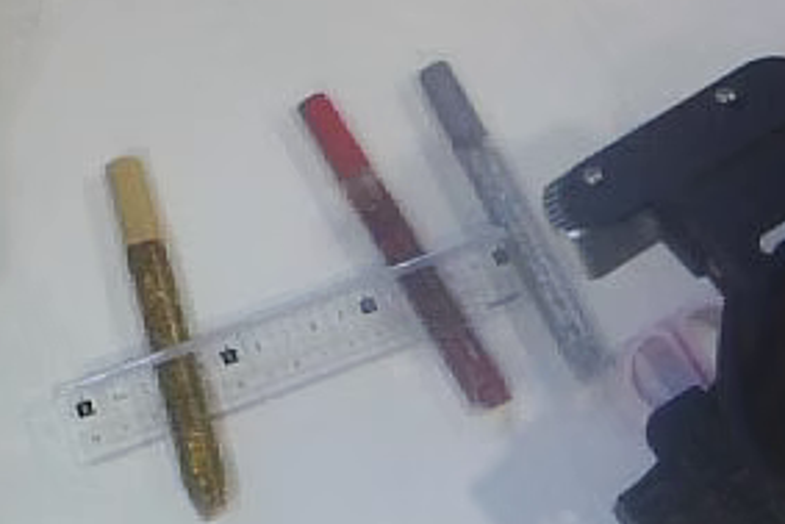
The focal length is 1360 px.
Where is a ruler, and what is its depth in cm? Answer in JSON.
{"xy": [359, 317], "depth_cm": 47.6}
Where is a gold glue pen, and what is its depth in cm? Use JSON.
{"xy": [137, 212], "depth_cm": 47.5}
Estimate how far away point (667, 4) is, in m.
0.517
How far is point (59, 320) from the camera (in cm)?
47.2
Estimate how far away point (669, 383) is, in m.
0.481
